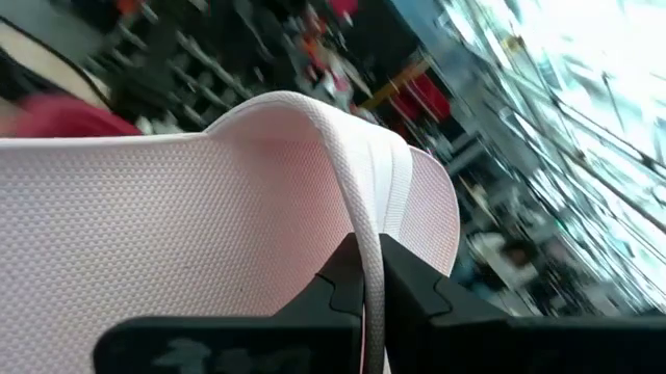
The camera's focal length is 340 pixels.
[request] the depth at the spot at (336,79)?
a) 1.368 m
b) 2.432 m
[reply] b) 2.432 m
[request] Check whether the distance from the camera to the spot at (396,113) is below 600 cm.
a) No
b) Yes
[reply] b) Yes
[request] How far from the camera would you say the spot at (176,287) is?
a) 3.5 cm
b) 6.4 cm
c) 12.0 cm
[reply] c) 12.0 cm
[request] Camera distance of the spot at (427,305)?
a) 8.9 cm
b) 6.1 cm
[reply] b) 6.1 cm
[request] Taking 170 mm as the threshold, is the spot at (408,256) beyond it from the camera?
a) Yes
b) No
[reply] b) No
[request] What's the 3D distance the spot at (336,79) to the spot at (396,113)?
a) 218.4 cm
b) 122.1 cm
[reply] a) 218.4 cm
